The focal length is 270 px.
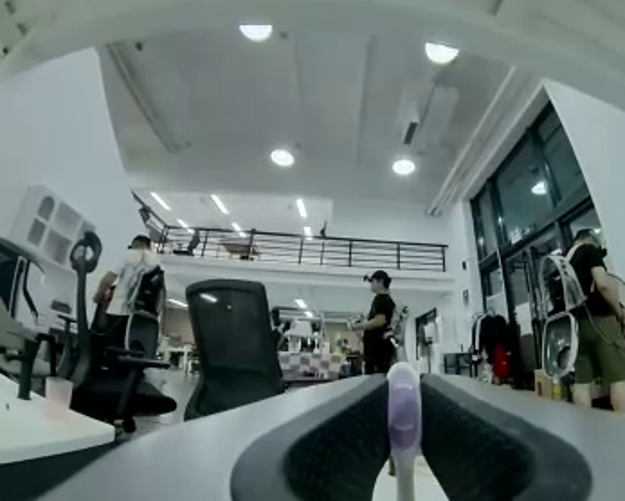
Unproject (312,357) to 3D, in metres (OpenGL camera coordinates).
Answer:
(-0.029, -0.915, -2.315)

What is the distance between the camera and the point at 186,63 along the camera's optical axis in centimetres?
519.3

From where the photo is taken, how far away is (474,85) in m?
4.190

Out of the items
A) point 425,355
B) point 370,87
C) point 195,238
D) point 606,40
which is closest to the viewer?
point 606,40

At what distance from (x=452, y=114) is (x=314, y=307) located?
20.650 feet

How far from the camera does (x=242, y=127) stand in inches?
261.44

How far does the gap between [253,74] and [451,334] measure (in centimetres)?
755.9

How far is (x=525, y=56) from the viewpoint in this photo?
1092 mm

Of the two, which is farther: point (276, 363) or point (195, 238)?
point (195, 238)

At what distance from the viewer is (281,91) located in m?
5.607

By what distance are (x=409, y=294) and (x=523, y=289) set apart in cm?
330.8

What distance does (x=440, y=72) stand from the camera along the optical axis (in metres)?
4.272

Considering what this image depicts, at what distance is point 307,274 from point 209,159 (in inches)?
168.16

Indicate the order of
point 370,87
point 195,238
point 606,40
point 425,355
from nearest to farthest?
point 606,40
point 370,87
point 425,355
point 195,238

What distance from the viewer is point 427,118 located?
4.955m

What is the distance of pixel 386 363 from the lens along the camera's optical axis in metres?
2.605

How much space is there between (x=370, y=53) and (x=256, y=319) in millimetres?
5369

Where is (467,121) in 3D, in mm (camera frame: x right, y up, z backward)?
(3278, 2946, -5003)

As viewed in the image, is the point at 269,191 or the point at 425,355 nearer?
the point at 425,355

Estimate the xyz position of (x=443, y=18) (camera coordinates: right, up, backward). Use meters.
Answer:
(0.618, 1.290, -1.090)

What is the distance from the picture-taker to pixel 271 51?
4.795 meters

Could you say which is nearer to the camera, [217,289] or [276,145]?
[217,289]

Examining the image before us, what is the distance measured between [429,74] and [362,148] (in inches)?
100.88
